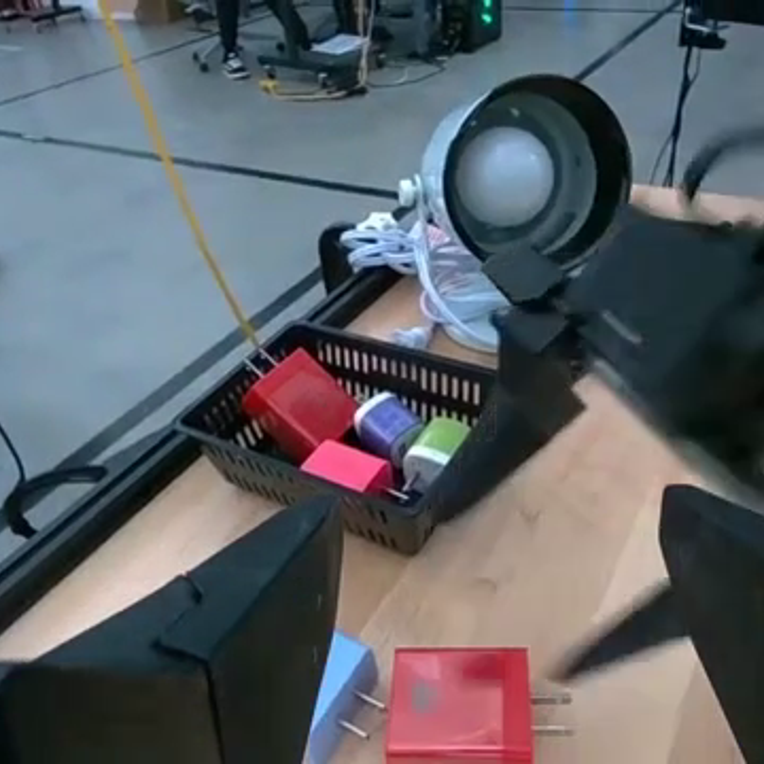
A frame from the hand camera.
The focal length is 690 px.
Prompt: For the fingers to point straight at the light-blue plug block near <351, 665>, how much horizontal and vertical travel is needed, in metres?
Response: 0.045 m left and 0.146 m down

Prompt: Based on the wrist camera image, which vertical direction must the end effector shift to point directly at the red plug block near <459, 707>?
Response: Down

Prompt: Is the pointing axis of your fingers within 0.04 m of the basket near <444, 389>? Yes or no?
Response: No

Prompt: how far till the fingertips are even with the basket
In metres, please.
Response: About 0.281 m

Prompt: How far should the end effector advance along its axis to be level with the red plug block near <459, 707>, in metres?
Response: About 0.108 m

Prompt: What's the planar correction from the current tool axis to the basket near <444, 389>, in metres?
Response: 0.005 m left and 0.082 m down

